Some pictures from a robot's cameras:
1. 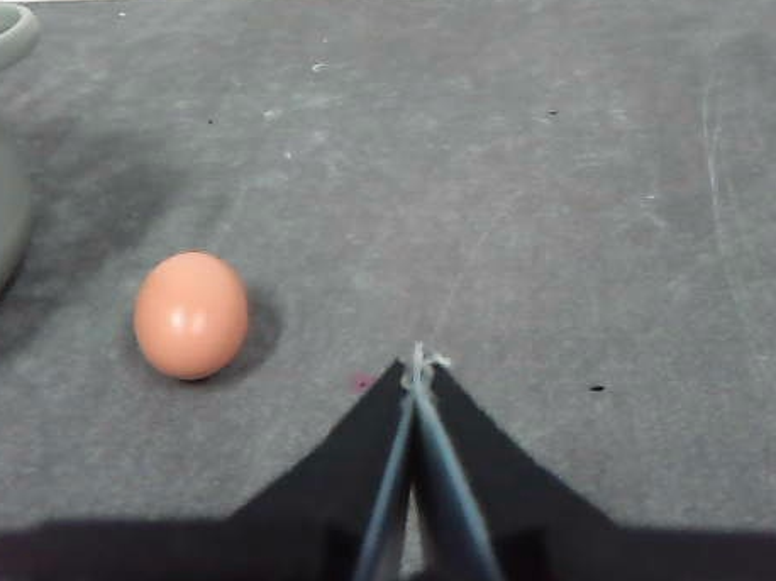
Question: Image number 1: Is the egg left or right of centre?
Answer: left

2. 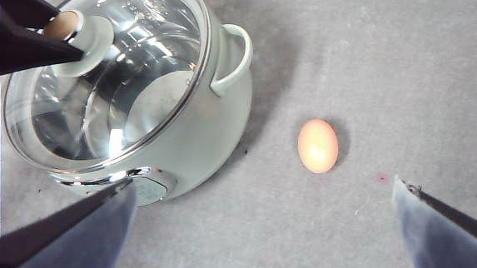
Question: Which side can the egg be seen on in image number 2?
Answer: right

